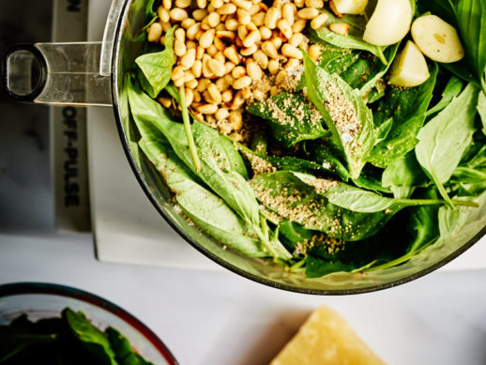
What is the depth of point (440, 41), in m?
0.55
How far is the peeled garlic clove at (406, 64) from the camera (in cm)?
54.8
